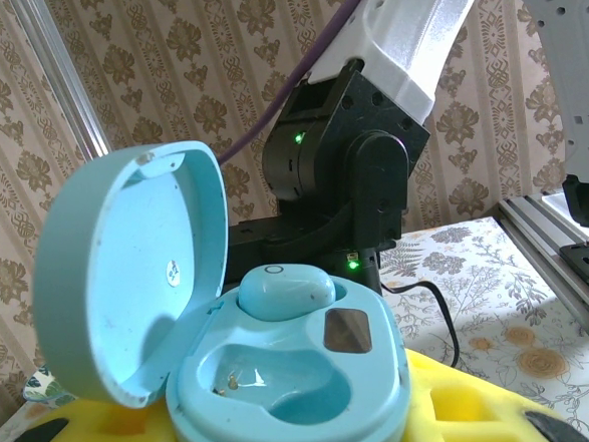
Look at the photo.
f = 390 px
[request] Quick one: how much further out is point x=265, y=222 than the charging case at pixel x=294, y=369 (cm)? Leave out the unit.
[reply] 16.4
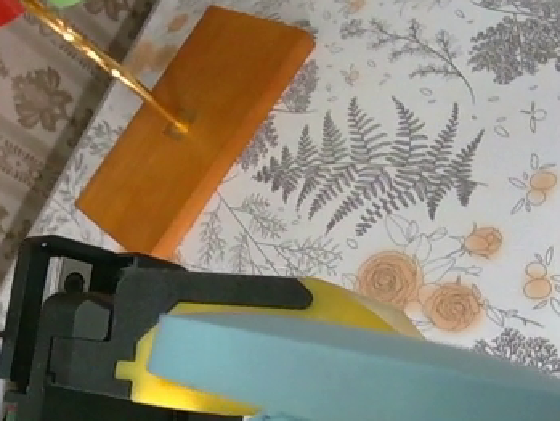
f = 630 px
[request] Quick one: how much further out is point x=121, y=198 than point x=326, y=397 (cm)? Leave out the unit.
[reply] 43.5
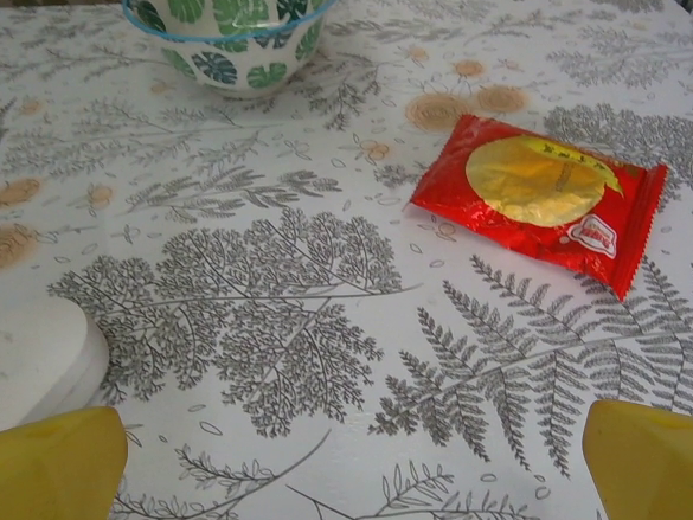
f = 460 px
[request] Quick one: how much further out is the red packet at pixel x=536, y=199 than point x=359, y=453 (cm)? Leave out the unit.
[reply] 4.6
